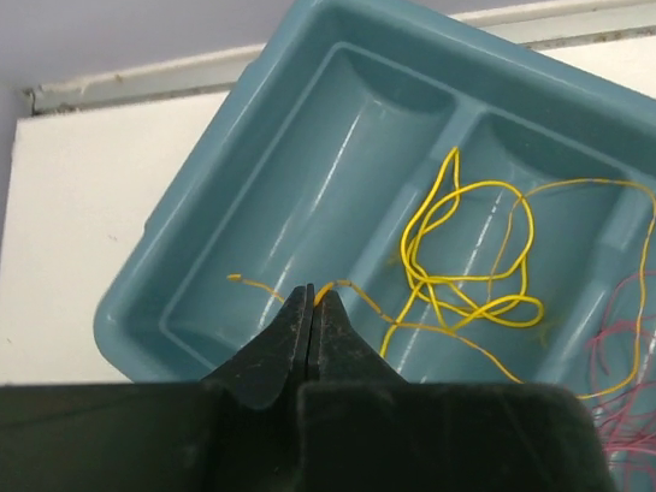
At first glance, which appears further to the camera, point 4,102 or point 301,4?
point 4,102

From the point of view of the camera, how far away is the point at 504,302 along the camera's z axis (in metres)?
0.324

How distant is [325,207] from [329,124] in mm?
66

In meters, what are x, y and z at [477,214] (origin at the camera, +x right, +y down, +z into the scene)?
(0.108, -0.023, 0.338)

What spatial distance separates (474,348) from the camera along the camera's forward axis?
0.324m

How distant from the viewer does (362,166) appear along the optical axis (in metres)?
0.373

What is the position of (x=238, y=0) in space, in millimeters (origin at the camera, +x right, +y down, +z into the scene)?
(-73, -200, 383)

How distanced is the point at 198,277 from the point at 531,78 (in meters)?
0.258

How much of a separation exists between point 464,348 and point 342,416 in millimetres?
314

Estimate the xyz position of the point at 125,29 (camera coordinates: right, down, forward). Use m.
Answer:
(-0.178, -0.191, 0.414)

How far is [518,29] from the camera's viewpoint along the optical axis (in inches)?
15.57

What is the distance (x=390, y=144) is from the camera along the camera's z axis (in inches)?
14.69

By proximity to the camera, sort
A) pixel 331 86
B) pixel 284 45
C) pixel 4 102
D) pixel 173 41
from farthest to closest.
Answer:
pixel 4 102 > pixel 173 41 > pixel 331 86 > pixel 284 45

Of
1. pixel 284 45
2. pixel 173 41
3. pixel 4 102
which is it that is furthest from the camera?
pixel 4 102

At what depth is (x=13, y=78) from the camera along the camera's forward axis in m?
0.482

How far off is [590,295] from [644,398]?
0.336ft

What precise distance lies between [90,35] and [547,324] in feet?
1.442

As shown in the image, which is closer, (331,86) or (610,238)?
(610,238)

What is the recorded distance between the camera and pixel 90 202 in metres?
0.434

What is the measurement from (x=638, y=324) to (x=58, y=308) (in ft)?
1.514

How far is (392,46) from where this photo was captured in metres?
0.325

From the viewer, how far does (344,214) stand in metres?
0.368

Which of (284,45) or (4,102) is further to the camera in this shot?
(4,102)
